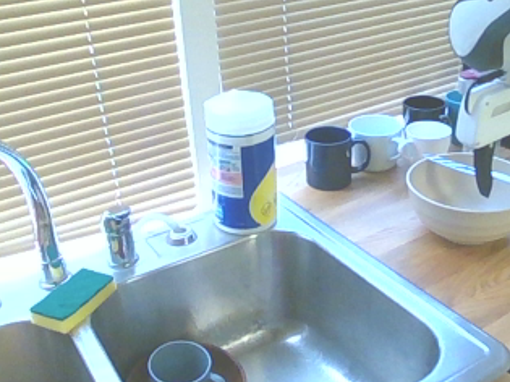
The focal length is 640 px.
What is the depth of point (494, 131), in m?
0.858
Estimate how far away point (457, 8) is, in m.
0.734
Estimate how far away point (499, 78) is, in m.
0.843
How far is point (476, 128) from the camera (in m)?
0.834
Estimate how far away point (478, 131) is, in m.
0.838
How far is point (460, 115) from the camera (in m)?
0.847
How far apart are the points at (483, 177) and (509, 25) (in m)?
0.308
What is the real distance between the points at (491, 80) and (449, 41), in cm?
12.2
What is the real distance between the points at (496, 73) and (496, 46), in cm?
15.5
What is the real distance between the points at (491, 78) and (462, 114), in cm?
5.9
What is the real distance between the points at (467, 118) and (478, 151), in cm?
7.3
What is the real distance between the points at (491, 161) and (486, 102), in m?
0.104
